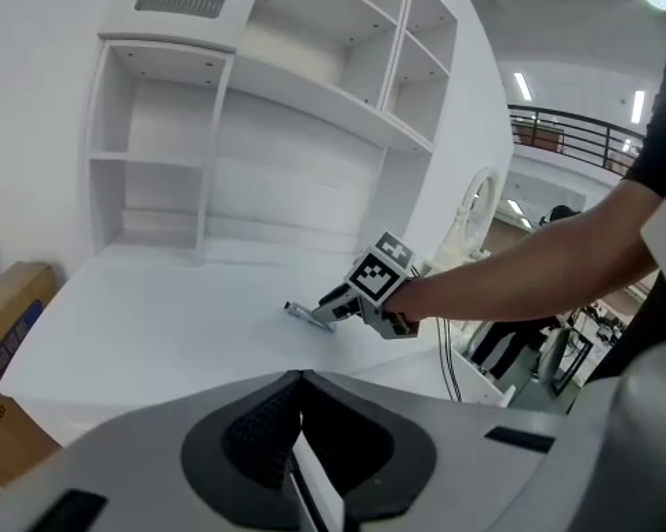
What's the additional depth of the spot at pixel (188, 261) compared with the spot at pixel (133, 313) (inches)?
Answer:
Approx. 8.1 inches
What's the distance to the spot at pixel (404, 148) from the camera position (inches)?
Answer:
Approx. 30.1 inches
what is the distance from camera to the spot at pixel (297, 177) minus the distance to the tube at (302, 317)
[inches]
Answer:
Approx. 12.6 inches
how far the tube at (302, 317) from the spot at pixel (430, 332)
[inches]
Answer:
Approx. 14.5 inches
Depth to the spot at pixel (258, 230), please. [inches]
Answer:
Approx. 28.8 inches
what is distance between the spot at pixel (258, 230) and the spot at pixel (297, 177)
[inches]
Answer:
Approx. 9.8 inches
The spot at pixel (142, 130) is how far from the camera (inches)?
Answer:
Approx. 15.6 inches
Find the depth of the spot at pixel (430, 332). [inches]
Answer:
Approx. 21.7 inches
